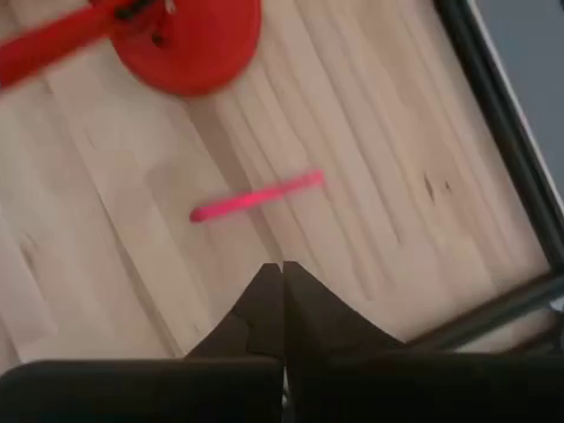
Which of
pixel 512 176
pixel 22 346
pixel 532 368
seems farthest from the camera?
pixel 512 176

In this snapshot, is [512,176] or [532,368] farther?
[512,176]

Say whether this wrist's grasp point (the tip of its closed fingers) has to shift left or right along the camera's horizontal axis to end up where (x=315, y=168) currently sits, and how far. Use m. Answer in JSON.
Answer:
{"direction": "right", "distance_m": 0.033}

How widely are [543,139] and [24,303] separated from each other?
1.803 ft

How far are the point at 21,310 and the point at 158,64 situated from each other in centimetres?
27.2

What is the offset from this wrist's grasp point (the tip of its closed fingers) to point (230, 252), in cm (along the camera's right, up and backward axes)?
(-5.0, -2.1, -26.5)

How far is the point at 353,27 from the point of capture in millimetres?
395

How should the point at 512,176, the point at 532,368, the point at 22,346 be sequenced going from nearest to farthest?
1. the point at 532,368
2. the point at 22,346
3. the point at 512,176

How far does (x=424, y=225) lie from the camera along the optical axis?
404 mm

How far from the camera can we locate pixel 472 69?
0.405 metres

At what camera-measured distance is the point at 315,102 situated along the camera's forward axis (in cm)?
38.9

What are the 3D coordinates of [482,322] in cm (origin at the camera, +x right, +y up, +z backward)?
(19.7, -11.0, -39.7)

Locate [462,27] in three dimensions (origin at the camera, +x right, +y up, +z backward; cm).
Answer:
(17.9, 18.4, -40.0)

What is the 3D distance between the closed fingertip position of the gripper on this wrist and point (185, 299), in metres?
0.283

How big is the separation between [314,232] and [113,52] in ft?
0.876

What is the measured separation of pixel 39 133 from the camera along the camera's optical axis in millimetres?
348

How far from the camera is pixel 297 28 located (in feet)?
1.269

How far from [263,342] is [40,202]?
1.213ft

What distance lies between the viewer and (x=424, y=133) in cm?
40.5

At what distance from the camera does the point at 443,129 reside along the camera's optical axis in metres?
0.408

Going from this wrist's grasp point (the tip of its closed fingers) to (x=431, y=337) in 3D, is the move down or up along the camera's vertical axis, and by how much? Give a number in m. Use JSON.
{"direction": "down", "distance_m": 0.108}

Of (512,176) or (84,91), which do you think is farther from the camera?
(512,176)

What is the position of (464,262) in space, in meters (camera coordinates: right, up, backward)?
(0.186, -0.053, -0.410)

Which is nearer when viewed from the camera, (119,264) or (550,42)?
(119,264)

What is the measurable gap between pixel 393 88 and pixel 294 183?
5.54 inches

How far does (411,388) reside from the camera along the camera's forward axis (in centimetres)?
3.9
